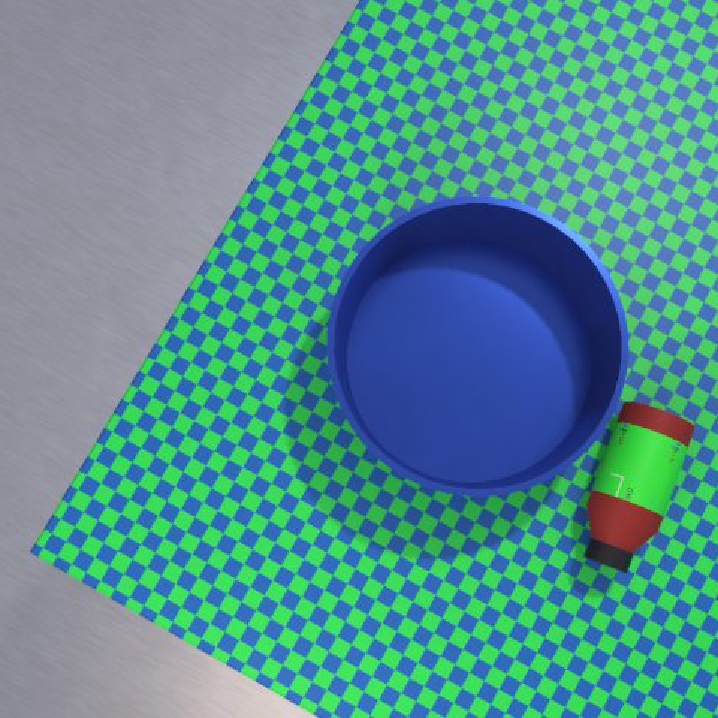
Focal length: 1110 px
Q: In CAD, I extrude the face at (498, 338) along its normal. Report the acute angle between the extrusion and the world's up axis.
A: about 0 degrees
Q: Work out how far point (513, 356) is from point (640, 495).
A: about 128 mm
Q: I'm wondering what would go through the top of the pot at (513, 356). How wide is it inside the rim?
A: about 178 mm
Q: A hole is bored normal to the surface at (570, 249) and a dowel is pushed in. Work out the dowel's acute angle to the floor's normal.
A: about 87 degrees
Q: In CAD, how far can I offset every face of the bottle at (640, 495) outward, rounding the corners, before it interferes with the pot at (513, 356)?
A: about 16 mm
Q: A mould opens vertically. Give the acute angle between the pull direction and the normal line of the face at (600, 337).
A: about 85 degrees
